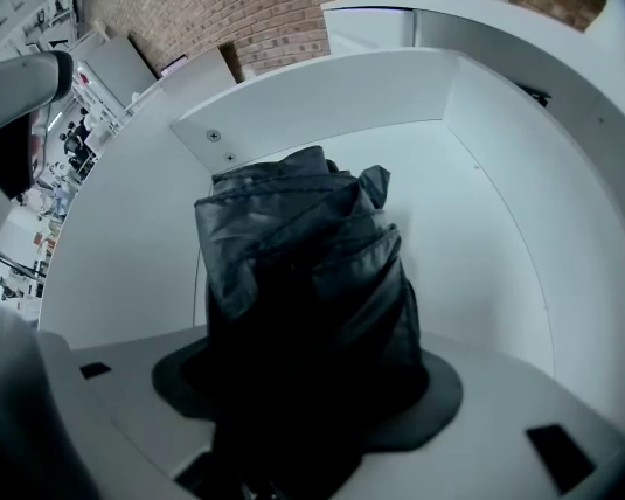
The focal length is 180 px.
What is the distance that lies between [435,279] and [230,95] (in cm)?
22.2

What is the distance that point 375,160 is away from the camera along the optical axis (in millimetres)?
151

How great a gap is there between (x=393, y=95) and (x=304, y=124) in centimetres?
9.5

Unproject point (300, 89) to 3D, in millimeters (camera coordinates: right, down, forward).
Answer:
(-9, -142, 122)

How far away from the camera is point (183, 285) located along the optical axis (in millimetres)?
140

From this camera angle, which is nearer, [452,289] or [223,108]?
[452,289]

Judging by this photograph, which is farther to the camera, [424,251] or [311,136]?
[311,136]

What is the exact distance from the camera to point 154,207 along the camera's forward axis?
11.6 cm

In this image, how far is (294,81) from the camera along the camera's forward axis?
0.11m

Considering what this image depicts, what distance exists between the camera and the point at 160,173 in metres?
0.12

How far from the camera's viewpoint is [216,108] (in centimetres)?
12.2

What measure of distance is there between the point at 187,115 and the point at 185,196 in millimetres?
82

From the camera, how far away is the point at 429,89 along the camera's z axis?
0.390ft

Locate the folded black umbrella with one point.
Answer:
(303, 268)

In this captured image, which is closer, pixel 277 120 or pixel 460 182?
pixel 460 182

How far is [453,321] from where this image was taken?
0.317ft

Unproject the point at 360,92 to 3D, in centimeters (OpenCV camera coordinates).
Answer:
(4.7, -14.7, 12.8)

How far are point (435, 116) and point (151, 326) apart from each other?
0.36 m
